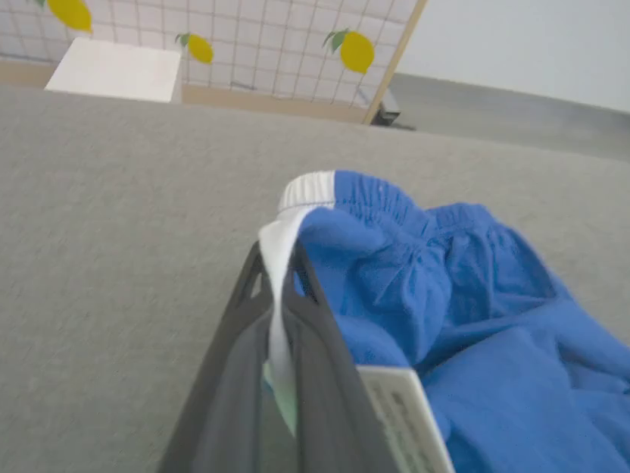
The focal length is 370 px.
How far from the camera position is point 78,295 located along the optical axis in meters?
0.194

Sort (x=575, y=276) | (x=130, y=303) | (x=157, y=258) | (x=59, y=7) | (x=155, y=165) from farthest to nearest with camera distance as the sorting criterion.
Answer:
1. (x=59, y=7)
2. (x=575, y=276)
3. (x=155, y=165)
4. (x=157, y=258)
5. (x=130, y=303)

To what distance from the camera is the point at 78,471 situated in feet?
0.503

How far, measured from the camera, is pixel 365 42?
31.13 inches

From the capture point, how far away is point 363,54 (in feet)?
2.669

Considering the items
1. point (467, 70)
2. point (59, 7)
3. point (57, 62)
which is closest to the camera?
point (59, 7)

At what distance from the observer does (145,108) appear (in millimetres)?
307

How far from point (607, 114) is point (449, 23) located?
80.7cm

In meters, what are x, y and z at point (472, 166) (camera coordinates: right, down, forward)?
(0.154, -0.070, 0.384)

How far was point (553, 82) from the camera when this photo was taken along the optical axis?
3.868 ft

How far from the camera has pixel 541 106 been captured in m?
1.292

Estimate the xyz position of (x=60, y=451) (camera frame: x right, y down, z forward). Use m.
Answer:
(-0.116, 0.100, 0.155)

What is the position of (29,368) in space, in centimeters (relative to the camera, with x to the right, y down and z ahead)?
(-14.4, 6.7, 16.7)

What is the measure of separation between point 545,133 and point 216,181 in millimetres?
1253

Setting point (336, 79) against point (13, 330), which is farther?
point (336, 79)

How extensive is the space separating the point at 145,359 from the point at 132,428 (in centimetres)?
3.3

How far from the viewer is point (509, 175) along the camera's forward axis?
391mm

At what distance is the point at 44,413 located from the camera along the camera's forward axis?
16.0 centimetres

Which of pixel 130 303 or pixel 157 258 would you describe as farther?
pixel 157 258

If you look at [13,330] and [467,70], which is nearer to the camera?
[13,330]

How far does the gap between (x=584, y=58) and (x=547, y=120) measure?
19.8 centimetres

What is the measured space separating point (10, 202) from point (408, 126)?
3.222ft

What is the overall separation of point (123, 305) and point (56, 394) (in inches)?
2.13
